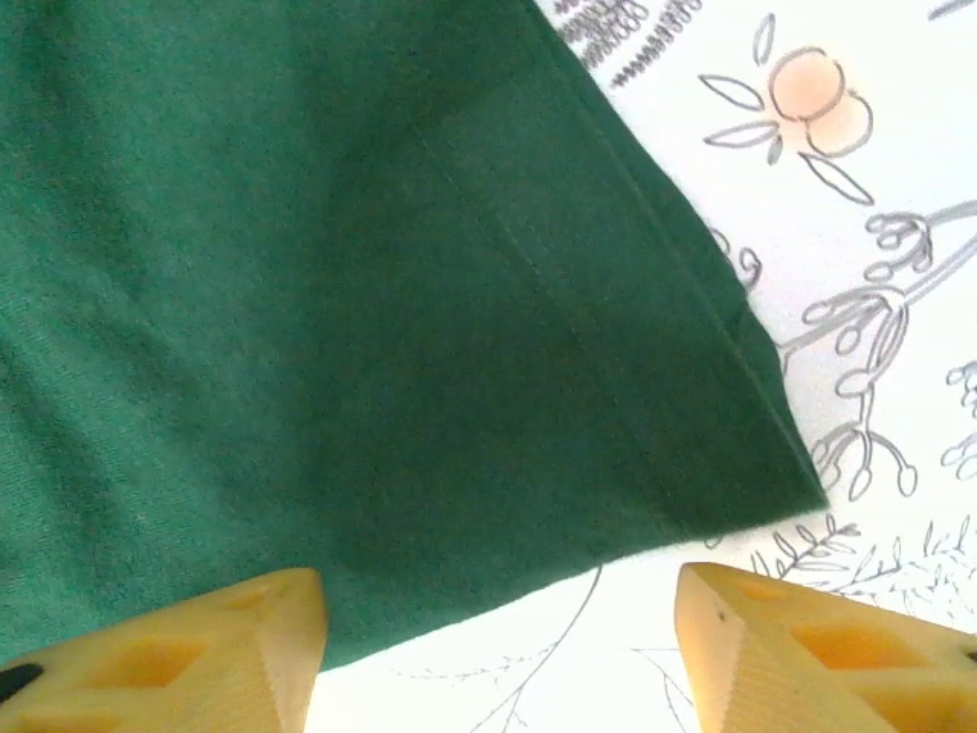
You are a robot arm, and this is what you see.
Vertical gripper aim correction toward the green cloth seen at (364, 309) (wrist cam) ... up
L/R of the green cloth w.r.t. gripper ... left
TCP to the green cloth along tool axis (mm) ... 26
